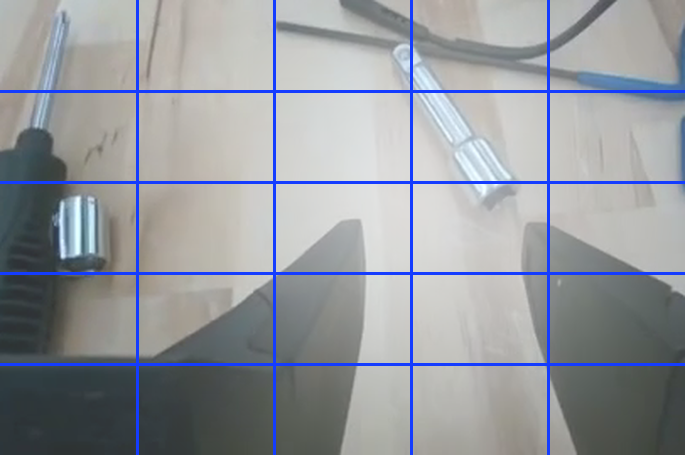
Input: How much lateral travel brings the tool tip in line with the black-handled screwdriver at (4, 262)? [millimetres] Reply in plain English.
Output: Looks like 120 mm left.
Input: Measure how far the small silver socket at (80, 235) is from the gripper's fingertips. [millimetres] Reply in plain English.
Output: The gap is 120 mm.
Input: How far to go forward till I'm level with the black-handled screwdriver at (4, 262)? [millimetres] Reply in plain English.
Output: 35 mm in the pointing direction.
